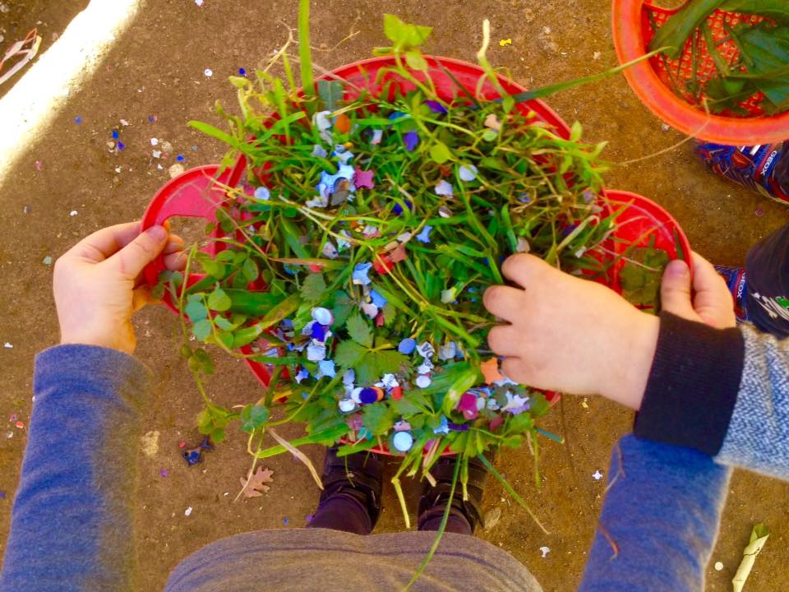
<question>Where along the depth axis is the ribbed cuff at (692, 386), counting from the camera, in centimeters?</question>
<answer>44.5 cm</answer>
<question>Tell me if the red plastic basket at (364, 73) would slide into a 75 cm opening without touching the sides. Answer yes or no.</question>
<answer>Yes</answer>
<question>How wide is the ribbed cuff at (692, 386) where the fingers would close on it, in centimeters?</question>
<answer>6.9 cm</answer>
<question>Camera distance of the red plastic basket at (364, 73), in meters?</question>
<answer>0.486 m</answer>
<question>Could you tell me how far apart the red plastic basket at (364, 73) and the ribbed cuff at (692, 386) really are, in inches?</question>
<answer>10.5 in</answer>
